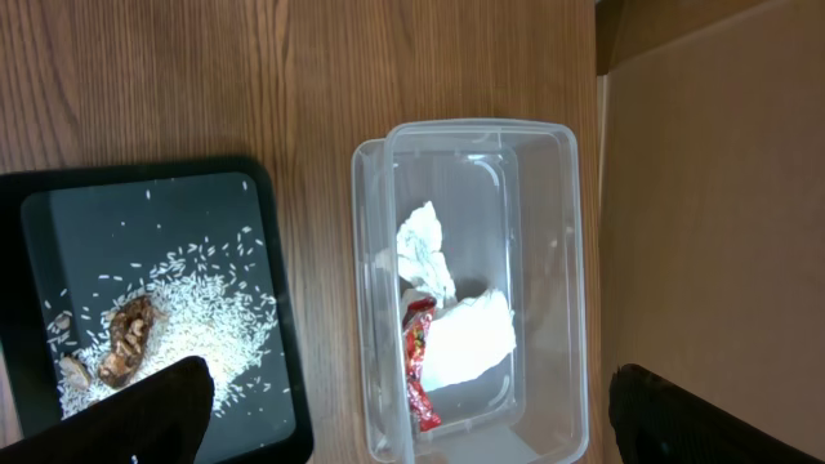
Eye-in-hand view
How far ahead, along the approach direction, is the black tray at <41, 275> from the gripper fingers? About 19.3 cm.
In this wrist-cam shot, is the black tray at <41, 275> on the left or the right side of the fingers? The black tray at <41, 275>? left.
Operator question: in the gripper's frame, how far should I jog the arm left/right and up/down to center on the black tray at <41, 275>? Move 27.9 cm to the left and 9.2 cm down.
